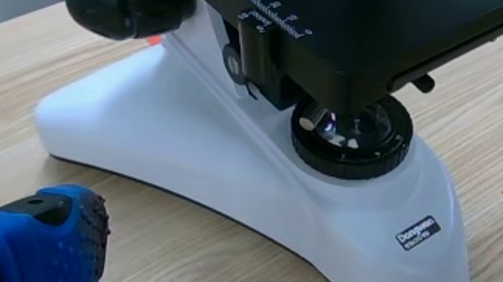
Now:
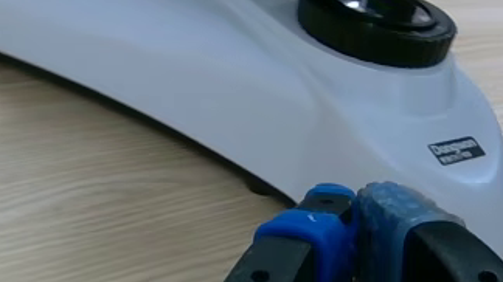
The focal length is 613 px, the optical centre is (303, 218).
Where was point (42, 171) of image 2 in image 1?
[141, 264]
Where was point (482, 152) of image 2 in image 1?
[438, 228]
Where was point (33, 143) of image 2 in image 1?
[129, 239]
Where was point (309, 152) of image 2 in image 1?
[316, 242]
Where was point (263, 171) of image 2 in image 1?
[289, 245]
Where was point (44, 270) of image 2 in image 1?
out of view
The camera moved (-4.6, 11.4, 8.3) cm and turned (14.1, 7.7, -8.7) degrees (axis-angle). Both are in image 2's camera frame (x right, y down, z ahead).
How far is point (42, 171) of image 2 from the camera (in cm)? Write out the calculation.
In image 1: (141, 264)
Lens distortion: small
With the camera's turn undone = (141, 264) rotated by (-14.1, -7.7, 8.7) degrees = (21, 393)
Disparity in y = 393 - 171 = 222 px
Pixels from centre = 393 - 218 = 175 px
Depth = (focal length * move down - pixels from centre * move ahead) / disparity = (613 * 11.4 - 175 * 8.3) / 222 = (6988.2 - 1452.5) / 222 = 5535.7 / 222 = 24.9 cm
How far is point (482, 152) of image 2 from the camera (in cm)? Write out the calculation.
In image 1: (438, 228)
Lens distortion: small
With the camera's turn undone = (438, 228) rotated by (-14.1, -7.7, 8.7) degrees = (342, 395)
Disparity in y = 395 - 152 = 243 px
Pixels from centre = 395 - 218 = 177 px
Depth = (focal length * move down - pixels from centre * move ahead) / disparity = (613 * 11.4 - 177 * 8.3) / 243 = (6988.2 - 1469.1) / 243 = 5519.1 / 243 = 22.7 cm
